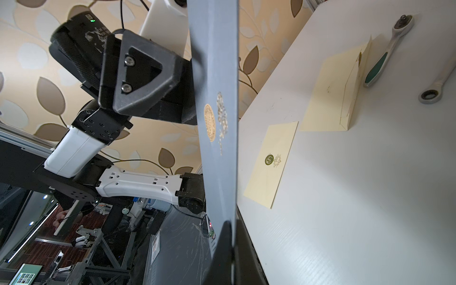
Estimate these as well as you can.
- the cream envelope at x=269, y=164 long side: 21.6 centimetres
